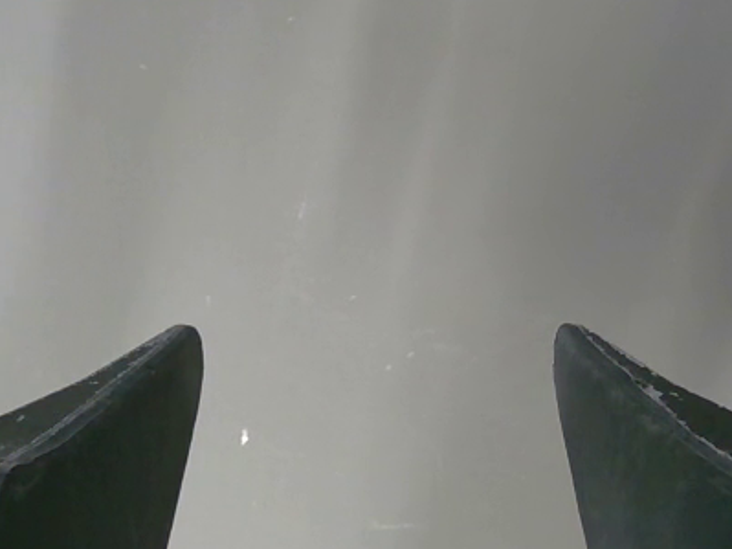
Using depth, how far is the spot at (x=377, y=518) from the spot at (x=578, y=195), in millimeters? No need to be exact. Just the number.
144
Depth estimate for the spot at (x=321, y=535), please. Use millimeters. No need to be exact. Just the number.
290
Out of the spot at (x=578, y=195) and the spot at (x=15, y=136), which is closer in?
spot at (x=578, y=195)
How distant is the spot at (x=571, y=436) from the spot at (x=321, y=535), in millimeters? No need to be exact. Just the number.
177
What distance is the spot at (x=98, y=158) from the camera at, in millimeters? No need to be exact. Just the number.
315
